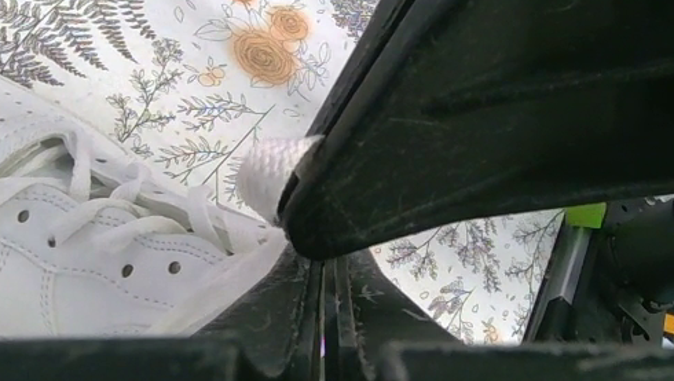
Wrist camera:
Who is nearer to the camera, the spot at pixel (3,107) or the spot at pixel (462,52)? the spot at pixel (462,52)
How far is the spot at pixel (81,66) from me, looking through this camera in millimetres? 307 millimeters
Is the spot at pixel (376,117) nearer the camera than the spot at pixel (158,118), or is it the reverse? the spot at pixel (376,117)
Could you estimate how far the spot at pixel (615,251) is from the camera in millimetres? 420 millimeters
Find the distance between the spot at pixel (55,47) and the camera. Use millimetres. 305 millimeters
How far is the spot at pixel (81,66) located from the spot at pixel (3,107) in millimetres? 102 millimeters
